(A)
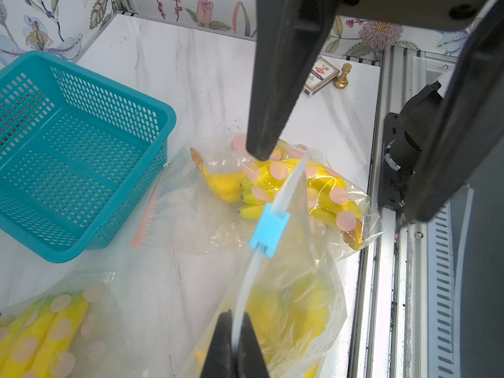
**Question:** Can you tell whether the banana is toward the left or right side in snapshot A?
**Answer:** left

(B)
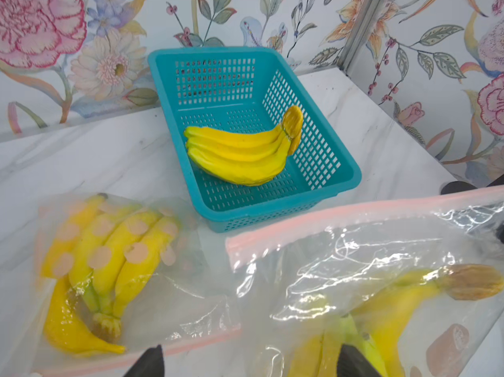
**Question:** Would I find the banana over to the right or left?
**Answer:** left

